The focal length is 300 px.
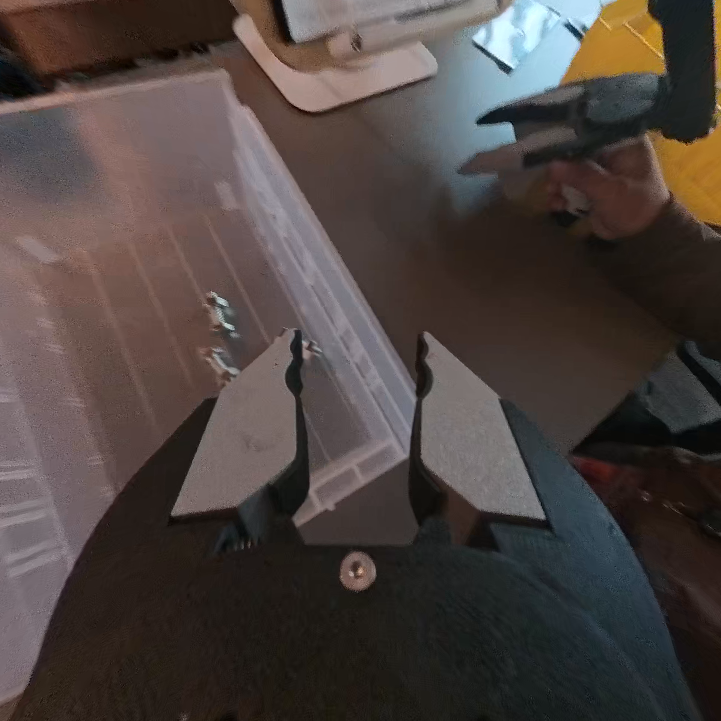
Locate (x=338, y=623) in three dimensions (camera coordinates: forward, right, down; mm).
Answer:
(44, -3, 38)

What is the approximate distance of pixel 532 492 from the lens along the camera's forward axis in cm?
6.6

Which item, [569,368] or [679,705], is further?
[569,368]

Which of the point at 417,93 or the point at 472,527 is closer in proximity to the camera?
the point at 472,527

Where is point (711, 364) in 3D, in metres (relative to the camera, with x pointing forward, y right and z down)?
(0.416, 0.482, 0.005)

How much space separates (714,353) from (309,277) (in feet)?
1.486

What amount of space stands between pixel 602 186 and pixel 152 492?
41.1cm

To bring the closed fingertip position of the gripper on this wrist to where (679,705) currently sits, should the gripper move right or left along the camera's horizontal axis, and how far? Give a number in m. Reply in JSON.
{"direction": "right", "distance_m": 0.043}

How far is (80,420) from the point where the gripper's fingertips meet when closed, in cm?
22.2

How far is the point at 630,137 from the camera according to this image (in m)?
0.251

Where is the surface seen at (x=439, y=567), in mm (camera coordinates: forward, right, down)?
(50, 13, 35)

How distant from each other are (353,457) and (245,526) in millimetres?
192

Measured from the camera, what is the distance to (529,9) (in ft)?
1.615

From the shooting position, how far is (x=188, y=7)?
0.368m

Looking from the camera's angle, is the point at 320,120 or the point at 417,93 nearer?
the point at 320,120

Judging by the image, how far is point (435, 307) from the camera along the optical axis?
305 mm

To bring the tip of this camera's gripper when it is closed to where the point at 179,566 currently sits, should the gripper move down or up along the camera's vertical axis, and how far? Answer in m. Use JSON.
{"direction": "down", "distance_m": 0.052}

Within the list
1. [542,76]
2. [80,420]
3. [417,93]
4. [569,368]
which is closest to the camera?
[80,420]

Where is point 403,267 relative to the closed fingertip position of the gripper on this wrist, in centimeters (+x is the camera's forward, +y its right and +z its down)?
(16.0, 4.5, -8.1)

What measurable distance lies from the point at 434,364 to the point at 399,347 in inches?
7.08

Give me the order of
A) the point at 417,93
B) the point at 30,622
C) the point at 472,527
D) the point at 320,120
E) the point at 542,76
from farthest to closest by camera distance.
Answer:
the point at 542,76, the point at 417,93, the point at 320,120, the point at 30,622, the point at 472,527

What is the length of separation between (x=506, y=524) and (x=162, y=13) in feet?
1.952

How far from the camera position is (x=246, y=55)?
362 millimetres

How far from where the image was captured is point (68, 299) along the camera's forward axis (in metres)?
0.248

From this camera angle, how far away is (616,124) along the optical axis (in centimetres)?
25.0

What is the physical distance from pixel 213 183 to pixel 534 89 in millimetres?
477

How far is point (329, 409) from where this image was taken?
0.847 ft
